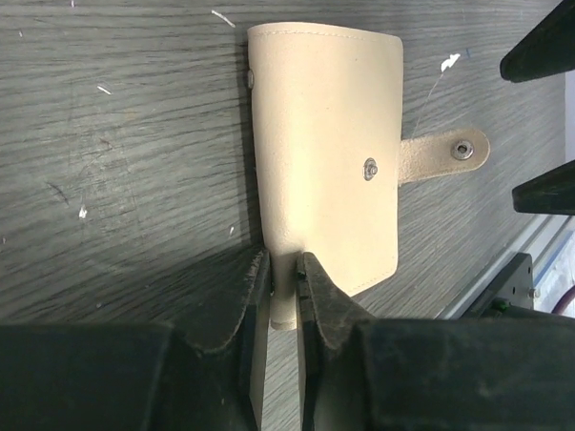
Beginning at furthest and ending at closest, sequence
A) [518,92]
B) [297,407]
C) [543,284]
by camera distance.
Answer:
[543,284]
[518,92]
[297,407]

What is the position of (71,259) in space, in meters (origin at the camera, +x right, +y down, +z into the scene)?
(-0.056, 0.012, 0.107)

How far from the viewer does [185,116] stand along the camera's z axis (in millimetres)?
127

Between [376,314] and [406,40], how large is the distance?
0.467 feet

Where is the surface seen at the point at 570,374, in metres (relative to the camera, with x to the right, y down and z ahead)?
(0.022, 0.012, 0.032)

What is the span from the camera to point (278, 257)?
14.3cm

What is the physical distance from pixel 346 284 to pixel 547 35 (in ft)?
0.42

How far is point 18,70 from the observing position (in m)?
0.10

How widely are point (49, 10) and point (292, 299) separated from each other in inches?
4.38

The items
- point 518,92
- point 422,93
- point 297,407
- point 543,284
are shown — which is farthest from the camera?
point 543,284

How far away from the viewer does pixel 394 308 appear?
22.1cm

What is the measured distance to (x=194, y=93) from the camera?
129mm

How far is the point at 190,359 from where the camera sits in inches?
1.69

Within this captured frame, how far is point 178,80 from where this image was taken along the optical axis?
0.12 metres

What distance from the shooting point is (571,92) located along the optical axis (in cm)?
44.9

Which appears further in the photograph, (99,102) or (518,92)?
(518,92)

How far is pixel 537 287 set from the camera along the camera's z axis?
398 mm

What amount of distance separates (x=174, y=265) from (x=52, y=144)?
4.9 cm

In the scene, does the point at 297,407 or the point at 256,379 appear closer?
the point at 256,379

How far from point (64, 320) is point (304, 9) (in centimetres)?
13.7

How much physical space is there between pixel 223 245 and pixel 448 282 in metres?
0.18

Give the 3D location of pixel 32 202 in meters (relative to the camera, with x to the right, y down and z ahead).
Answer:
(-0.062, -0.003, 0.100)

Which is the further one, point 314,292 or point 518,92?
point 518,92
